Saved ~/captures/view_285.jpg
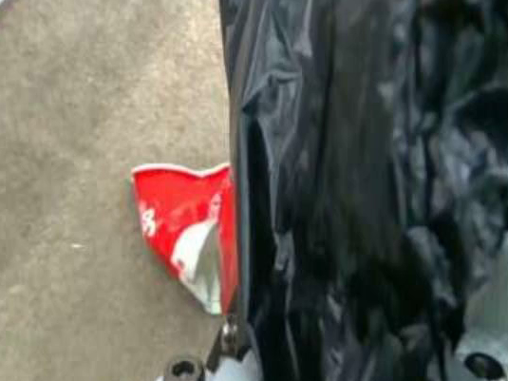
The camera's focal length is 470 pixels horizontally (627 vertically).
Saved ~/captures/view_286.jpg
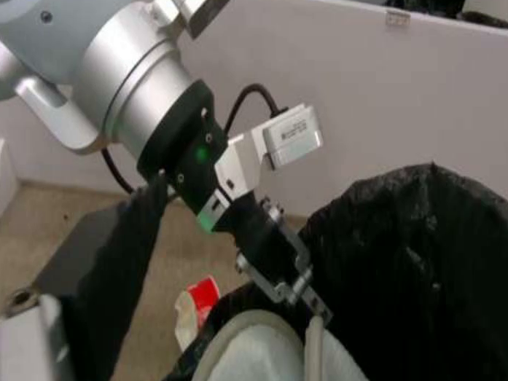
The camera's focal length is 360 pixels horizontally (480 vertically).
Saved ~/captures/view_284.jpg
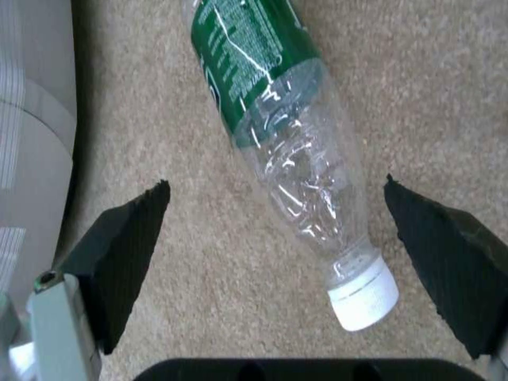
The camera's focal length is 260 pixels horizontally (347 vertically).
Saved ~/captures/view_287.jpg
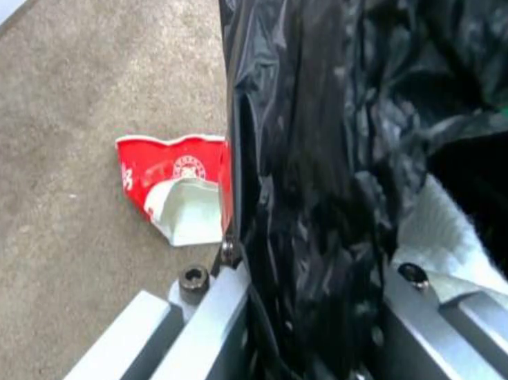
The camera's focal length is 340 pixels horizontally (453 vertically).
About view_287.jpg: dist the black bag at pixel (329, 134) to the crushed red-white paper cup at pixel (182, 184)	0.317 m
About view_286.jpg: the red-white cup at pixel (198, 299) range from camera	0.704 m
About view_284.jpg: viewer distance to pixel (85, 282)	0.071 m
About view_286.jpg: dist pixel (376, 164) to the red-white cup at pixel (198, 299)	0.468 m
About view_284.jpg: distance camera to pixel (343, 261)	0.126 m
